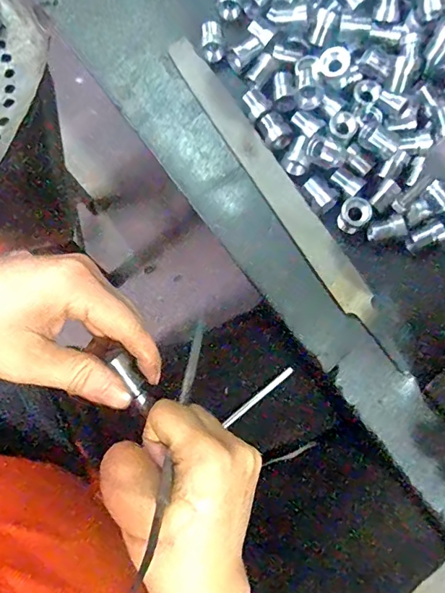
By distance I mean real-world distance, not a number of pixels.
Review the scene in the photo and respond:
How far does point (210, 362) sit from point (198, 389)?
0.080 feet

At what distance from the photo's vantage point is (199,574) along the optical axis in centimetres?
23.1

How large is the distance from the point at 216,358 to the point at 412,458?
16.1cm

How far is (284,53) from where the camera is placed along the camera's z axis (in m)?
0.352

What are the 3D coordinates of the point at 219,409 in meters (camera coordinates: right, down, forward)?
(-0.003, 0.092, 0.381)

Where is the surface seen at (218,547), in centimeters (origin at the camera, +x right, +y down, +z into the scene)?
(-0.2, 12.6, 23.6)

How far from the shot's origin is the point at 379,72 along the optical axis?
1.095 ft

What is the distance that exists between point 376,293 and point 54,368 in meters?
0.216

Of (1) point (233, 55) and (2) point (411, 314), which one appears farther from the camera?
(1) point (233, 55)

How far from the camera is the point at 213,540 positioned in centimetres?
23.2

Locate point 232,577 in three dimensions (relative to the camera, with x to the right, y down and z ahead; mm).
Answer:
(5, 147, 245)

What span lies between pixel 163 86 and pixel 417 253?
0.232m

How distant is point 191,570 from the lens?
0.229 m

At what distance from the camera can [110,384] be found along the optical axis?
23.5cm

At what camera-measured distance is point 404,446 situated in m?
0.320

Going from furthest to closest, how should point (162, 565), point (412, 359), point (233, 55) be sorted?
point (233, 55) → point (412, 359) → point (162, 565)

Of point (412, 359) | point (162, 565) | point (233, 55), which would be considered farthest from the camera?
point (233, 55)

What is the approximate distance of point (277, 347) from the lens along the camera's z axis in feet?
1.249

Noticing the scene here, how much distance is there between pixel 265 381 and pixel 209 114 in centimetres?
21.6

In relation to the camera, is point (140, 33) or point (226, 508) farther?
point (140, 33)

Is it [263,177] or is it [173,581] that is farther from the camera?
[263,177]

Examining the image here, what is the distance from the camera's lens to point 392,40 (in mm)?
340

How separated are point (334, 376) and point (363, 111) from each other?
194 millimetres
